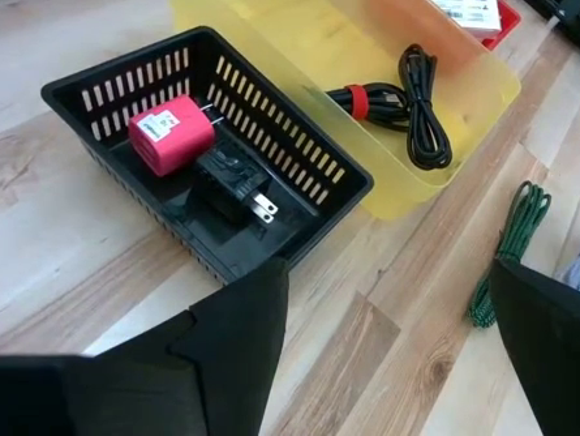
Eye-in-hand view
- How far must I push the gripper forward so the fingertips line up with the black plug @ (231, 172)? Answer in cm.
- 15.2 cm
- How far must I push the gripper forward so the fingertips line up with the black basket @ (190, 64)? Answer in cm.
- 20.1 cm
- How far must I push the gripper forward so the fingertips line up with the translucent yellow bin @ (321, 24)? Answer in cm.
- 35.0 cm
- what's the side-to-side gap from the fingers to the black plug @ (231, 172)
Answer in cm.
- 8.6 cm left
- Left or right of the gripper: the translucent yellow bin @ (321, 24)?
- left
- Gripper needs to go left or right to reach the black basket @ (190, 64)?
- left
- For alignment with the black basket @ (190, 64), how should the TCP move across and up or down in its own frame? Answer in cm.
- 12.1 cm left / 4.7 cm up
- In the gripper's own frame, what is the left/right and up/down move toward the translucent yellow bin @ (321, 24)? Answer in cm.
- 4.4 cm left / 8.1 cm up
